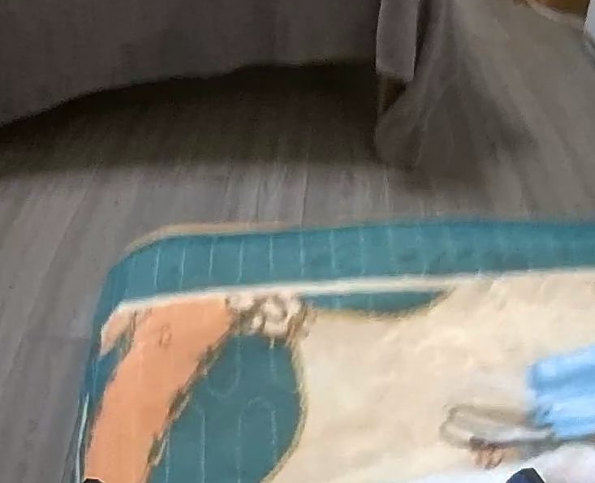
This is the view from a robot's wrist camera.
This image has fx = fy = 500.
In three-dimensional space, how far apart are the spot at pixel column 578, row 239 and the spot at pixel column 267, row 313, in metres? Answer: About 0.223 m
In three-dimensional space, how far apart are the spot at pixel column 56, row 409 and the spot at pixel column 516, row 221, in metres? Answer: About 0.511 m
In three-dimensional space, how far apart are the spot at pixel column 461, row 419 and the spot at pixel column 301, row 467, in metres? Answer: About 0.090 m
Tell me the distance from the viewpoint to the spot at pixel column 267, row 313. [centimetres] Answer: About 28.9 cm
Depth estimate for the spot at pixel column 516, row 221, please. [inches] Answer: About 13.0 in
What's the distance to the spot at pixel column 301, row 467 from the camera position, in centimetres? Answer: About 23.3 cm
